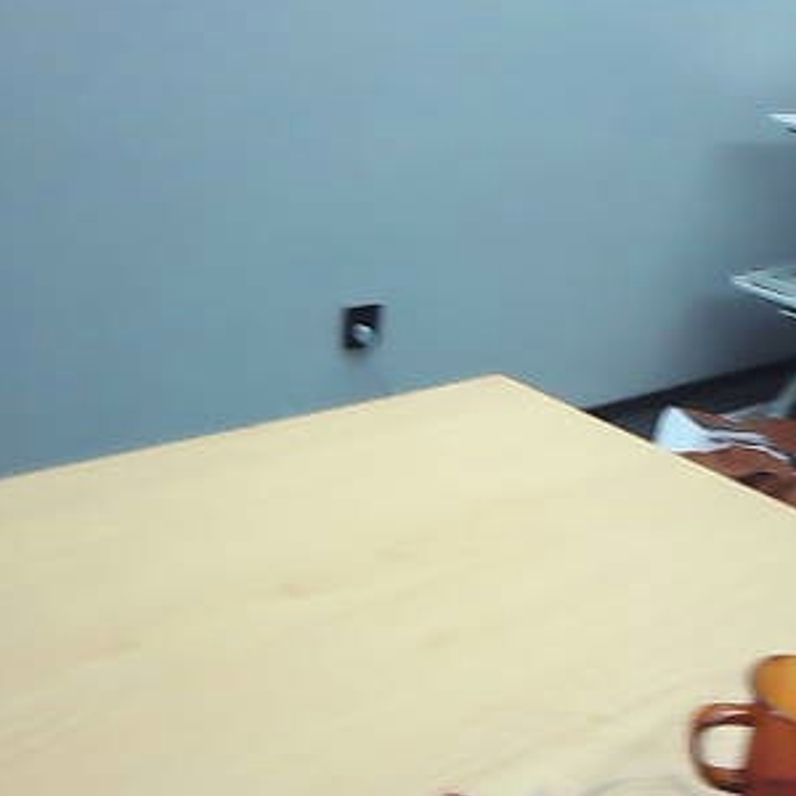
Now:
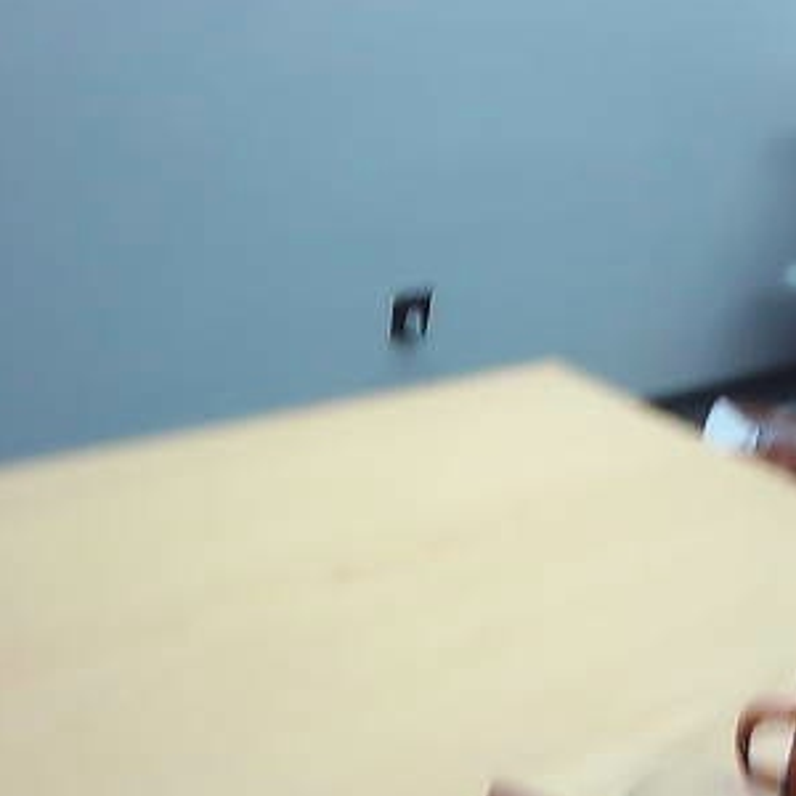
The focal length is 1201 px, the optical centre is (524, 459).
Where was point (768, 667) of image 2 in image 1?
[723, 667]
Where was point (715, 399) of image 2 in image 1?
[663, 406]
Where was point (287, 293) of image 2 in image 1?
[236, 308]
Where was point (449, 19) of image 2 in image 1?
[393, 33]
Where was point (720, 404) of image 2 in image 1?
[669, 411]
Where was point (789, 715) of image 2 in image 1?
[739, 715]
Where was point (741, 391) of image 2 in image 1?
[690, 397]
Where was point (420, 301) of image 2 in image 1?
[370, 309]
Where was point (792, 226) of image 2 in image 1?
[738, 233]
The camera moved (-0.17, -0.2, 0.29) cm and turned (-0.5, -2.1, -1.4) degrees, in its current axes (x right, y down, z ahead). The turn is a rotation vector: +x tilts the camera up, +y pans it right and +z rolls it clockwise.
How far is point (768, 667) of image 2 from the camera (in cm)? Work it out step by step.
In image 1: (723, 667)
Lens distortion: small
Without the rotation = (723, 667) rotated by (0.5, 2.1, 1.4) degrees = (763, 663)
Shift in x = 763 - 768 = -5 px, too small to triangulate
Estimated depth ≈ 60.2 cm
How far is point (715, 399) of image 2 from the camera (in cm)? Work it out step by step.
In image 1: (663, 406)
Lens distortion: small
Without the rotation = (663, 406) rotated by (0.5, 2.1, 1.4) degrees = (709, 399)
Shift in x = 709 - 715 = -6 px, too small to triangulate
Estimated depth ≈ 297.1 cm
